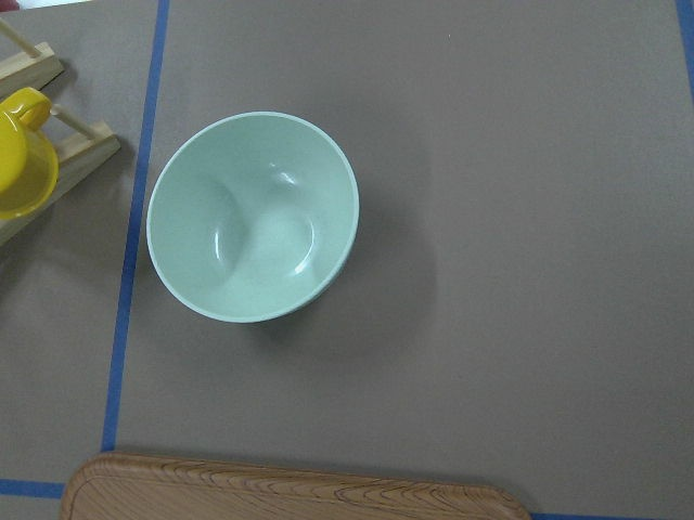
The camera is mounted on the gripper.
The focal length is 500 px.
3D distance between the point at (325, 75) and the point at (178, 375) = 24.8 cm
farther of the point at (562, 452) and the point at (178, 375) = the point at (178, 375)
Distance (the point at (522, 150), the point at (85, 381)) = 34.9 cm
